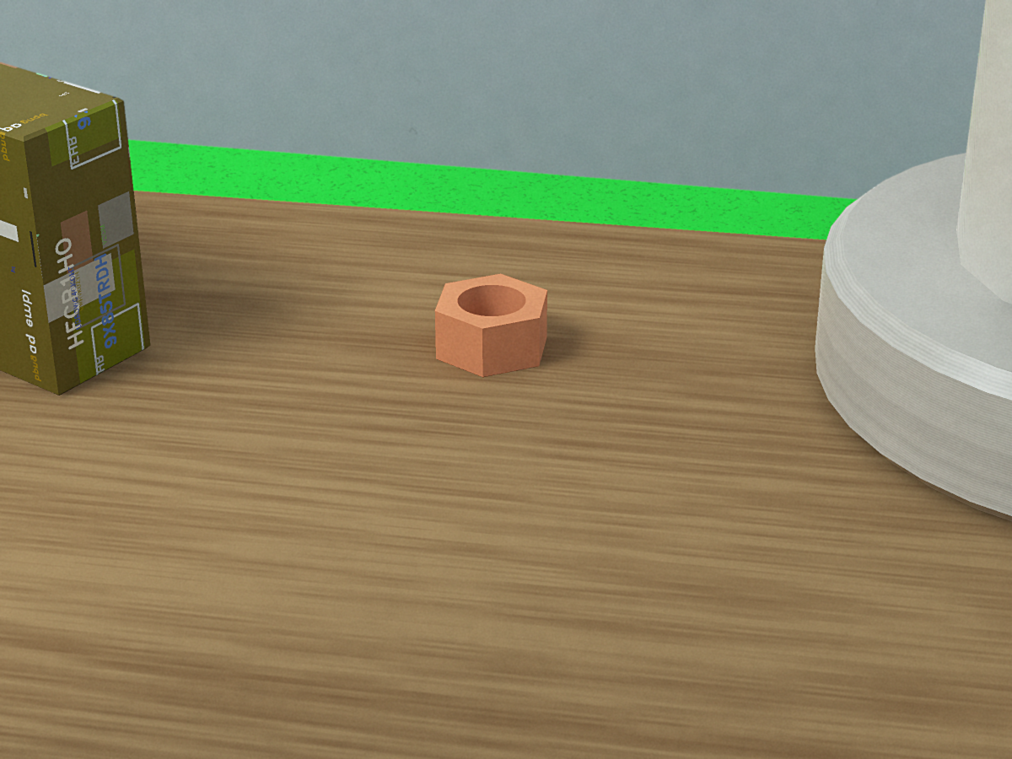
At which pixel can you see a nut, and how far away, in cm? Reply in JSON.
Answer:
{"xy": [491, 325], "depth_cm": 45.3}

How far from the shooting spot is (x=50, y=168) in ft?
1.399

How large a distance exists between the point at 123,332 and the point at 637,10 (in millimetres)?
449

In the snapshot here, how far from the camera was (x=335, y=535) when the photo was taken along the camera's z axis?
400 millimetres

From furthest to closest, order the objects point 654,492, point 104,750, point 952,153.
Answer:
1. point 952,153
2. point 654,492
3. point 104,750

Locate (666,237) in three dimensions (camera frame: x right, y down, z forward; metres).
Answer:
(0.045, -0.040, 0.527)

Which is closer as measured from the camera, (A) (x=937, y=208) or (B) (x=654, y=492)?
(B) (x=654, y=492)

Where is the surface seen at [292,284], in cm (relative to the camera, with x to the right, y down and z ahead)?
(-5.7, -2.5, 50.2)

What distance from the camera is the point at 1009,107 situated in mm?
402

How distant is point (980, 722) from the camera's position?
0.347m

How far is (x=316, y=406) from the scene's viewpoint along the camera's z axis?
446 mm

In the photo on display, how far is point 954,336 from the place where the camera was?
40.3 cm

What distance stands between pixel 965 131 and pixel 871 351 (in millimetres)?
465

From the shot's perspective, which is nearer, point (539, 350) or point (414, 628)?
point (414, 628)

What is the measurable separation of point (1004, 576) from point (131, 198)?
218 millimetres

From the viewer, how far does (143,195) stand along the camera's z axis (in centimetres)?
55.3

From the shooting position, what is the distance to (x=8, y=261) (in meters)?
0.440

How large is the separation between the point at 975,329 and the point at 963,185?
4.9 centimetres
